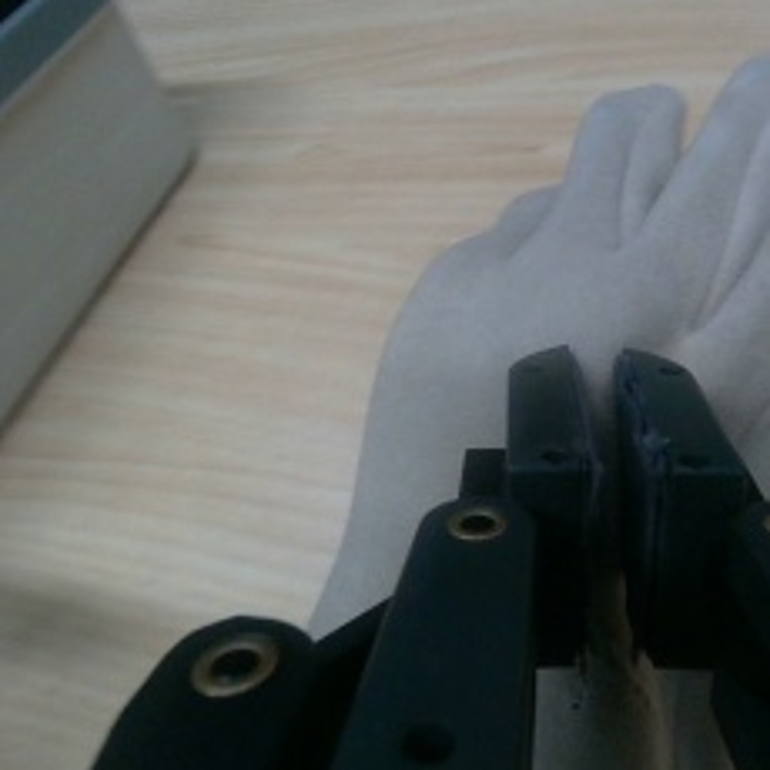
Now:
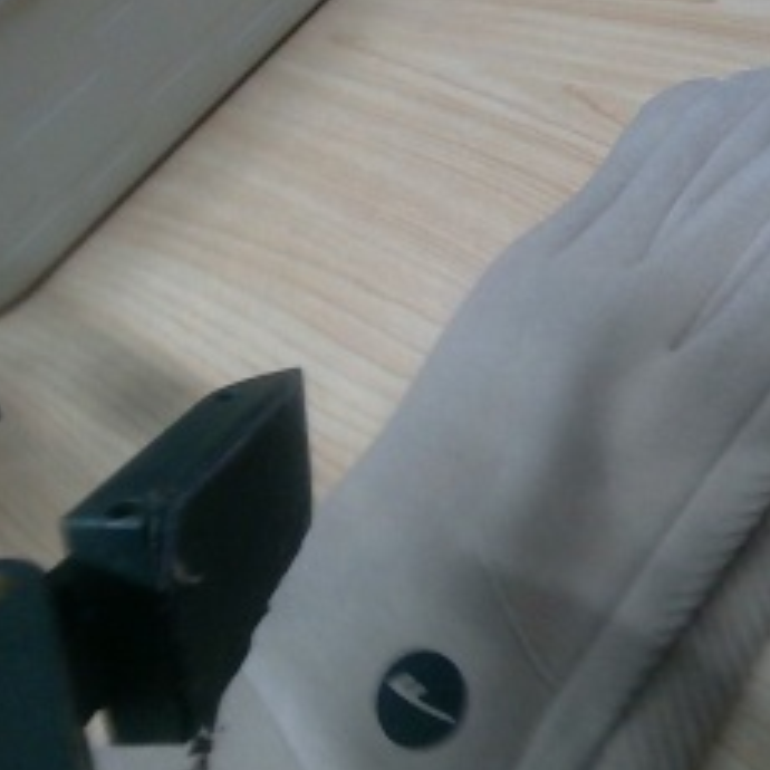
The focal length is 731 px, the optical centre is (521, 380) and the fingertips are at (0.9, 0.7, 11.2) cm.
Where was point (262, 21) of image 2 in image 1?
[105, 239]
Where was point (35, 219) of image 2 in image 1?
out of view
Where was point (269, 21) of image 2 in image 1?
[112, 238]
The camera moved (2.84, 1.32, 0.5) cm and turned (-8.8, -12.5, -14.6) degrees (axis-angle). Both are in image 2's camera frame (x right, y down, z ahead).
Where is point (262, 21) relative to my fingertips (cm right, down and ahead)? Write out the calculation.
Same point in image 1: (105, 239)
Lens distortion: small
With the camera's turn undone = (105, 239) rotated by (8.8, 12.5, 14.6) degrees = (338, 58)
Disparity in x = 338 − 262 = 76 px
Pixels from centre = 338 − 521 = -183 px
Depth = (focal length × move right − pixels from centre × move ahead) / disparity = (731 × 2.84 − (-183) × 0.5) / 76 = (2076.04 − (-91.5)) / 76 = 2167.54 / 76 = 28.5 cm
Right of the camera ≈ -10.2 cm
Down from the camera ≈ -14.2 cm
From the fingertips = (right, down, depth) − fingertips = (-10.2, -14.2, 28.5) − (0.9, 0.7, 11.2) = (-11.1, -14.9, 17.3) cm
Between the fingers? no
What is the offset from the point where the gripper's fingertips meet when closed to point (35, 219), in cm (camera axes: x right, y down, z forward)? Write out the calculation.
Same point in image 1: out of view, so can't triangulate
Depth by eye ≈ 24.4 cm
Right of the camera ≈ -16.4 cm
Down from the camera ≈ -5.5 cm
From the fingertips = (right, down, depth) − fingertips = (-16.4, -5.5, 24.4) − (0.9, 0.7, 11.2) = (-17.3, -6.2, 13.2) cm
Between the fingers? no
